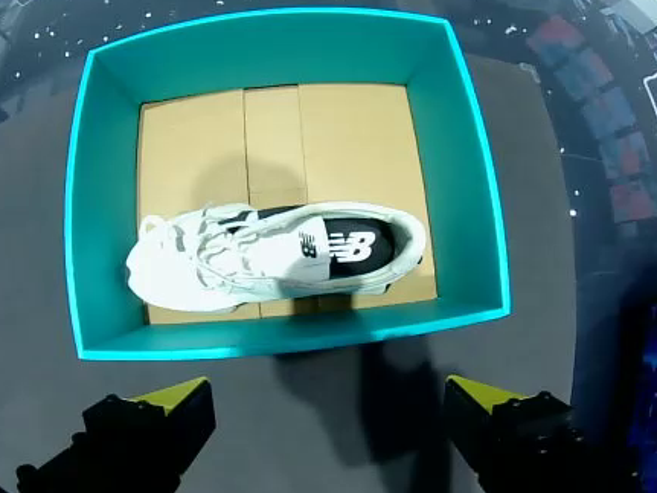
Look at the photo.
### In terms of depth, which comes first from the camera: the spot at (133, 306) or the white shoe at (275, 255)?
The white shoe at (275, 255)

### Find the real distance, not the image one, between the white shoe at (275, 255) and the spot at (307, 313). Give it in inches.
Approx. 4.4 inches

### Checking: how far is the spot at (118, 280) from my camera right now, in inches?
Approx. 11.2 inches

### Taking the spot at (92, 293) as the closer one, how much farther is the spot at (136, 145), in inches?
Approx. 4.6 inches

